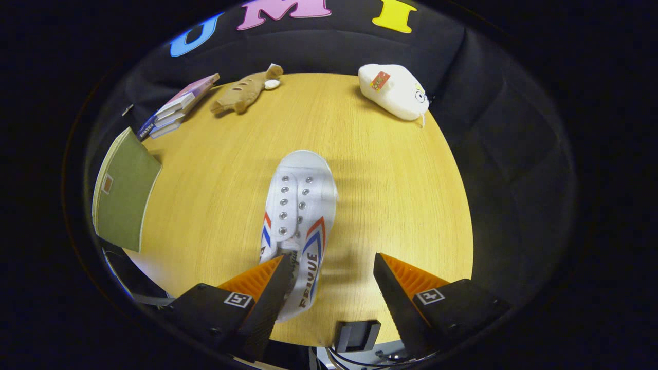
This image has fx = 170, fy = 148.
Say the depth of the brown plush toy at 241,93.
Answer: 30.8 cm
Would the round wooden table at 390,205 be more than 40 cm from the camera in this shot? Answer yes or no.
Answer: no
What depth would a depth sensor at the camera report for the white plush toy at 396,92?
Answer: 26.1 cm
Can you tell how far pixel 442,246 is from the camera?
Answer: 21.2 cm
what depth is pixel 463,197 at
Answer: 25.2 cm
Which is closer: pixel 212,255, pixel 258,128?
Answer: pixel 212,255
